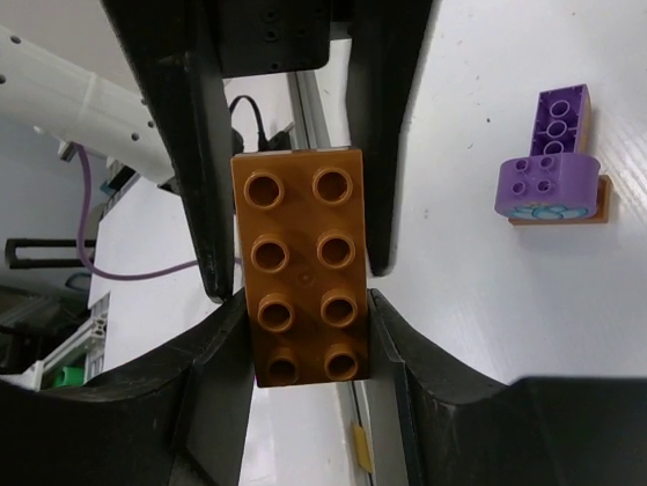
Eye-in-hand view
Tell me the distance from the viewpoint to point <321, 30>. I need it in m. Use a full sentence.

Seen from the camera, point <321, 30> lies at a depth of 0.142m.

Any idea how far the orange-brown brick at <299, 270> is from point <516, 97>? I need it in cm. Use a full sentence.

From the orange-brown brick at <299, 270> to point <516, 97> it is 32.5cm.

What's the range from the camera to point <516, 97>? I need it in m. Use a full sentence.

Looking through the camera, point <516, 97> is about 0.367m away.

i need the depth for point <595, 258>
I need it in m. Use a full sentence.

From where the picture was taken, point <595, 258> is about 0.290m away.

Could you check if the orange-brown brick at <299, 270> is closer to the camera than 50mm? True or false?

False.

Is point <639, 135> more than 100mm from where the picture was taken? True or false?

True.

